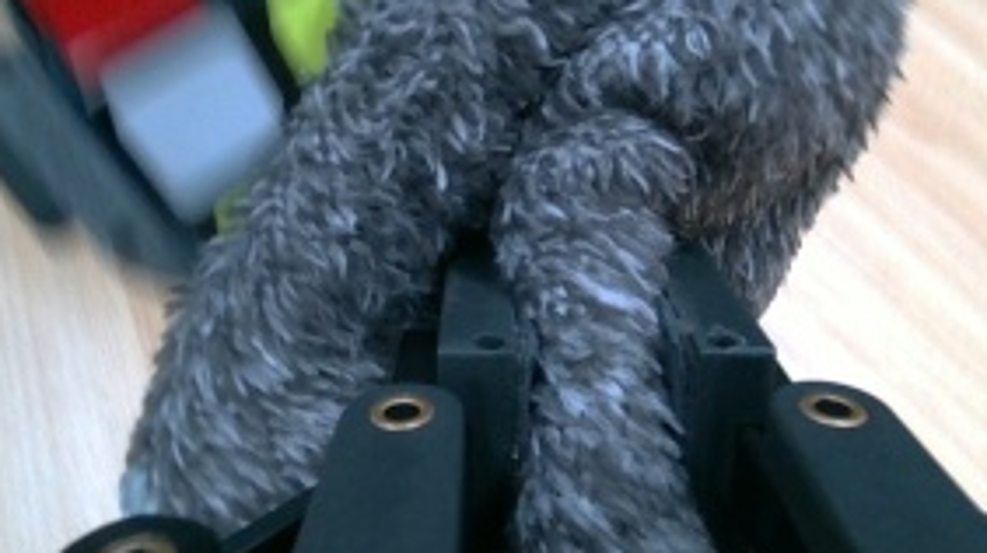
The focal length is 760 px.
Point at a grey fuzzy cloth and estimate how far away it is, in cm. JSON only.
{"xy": [607, 78], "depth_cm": 8.8}
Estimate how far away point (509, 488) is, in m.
0.077
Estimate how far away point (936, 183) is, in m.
0.266
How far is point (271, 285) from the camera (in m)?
0.088
